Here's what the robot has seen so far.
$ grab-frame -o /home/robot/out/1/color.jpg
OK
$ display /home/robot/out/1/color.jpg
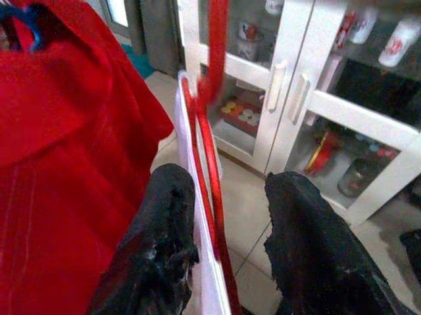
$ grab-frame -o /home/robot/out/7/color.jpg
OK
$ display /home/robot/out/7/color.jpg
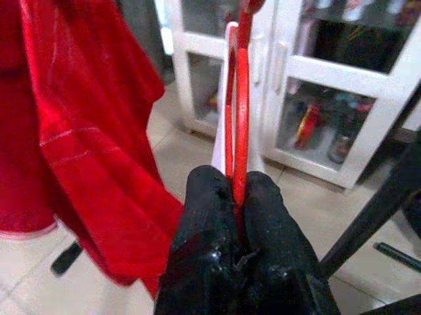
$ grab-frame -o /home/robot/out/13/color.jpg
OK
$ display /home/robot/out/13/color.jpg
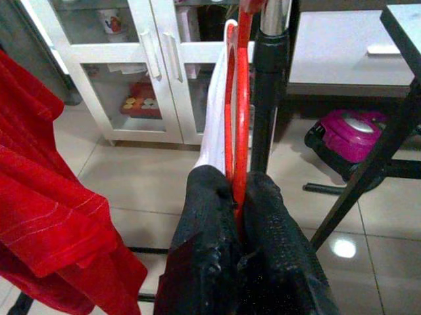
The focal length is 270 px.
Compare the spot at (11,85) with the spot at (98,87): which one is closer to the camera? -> the spot at (11,85)
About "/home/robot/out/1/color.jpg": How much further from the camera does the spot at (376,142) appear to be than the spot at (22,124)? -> 53.7 cm
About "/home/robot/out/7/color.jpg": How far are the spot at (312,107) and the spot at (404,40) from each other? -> 33.8 cm
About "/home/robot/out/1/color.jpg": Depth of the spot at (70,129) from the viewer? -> 18.7 cm
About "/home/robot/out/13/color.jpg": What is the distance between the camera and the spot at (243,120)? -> 7.7 cm
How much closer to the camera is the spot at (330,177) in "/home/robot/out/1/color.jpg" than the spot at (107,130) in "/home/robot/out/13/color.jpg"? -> 18.8 cm
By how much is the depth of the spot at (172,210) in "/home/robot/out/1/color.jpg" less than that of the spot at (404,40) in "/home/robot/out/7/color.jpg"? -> 49.9 cm
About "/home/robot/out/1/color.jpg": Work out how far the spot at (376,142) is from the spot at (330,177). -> 25.7 cm
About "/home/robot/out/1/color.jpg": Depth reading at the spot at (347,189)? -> 87.8 cm
